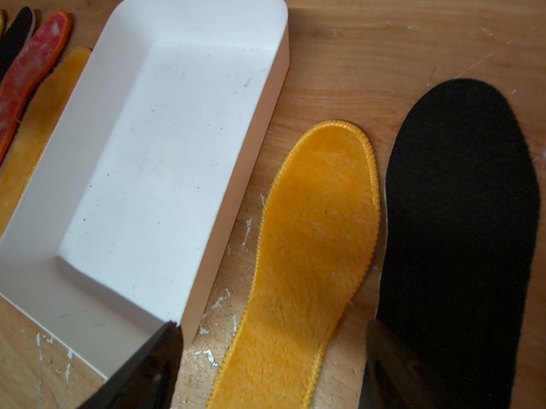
Operator: I need the shallow white plastic storage box located at (110, 253) at the yellow insole located at (321, 214). Do I move it left or right in the picture?
Robot: Right.
Operator: Holding the camera still, in which sideways direction must the black insole located at (463, 201) be moved to be centred in the image?
Robot: Left.
Operator: If the robot picked up the black insole located at (463, 201) and set it down at the shallow white plastic storage box located at (110, 253), would the object move farther from the camera or closer to the camera?
Robot: Farther.
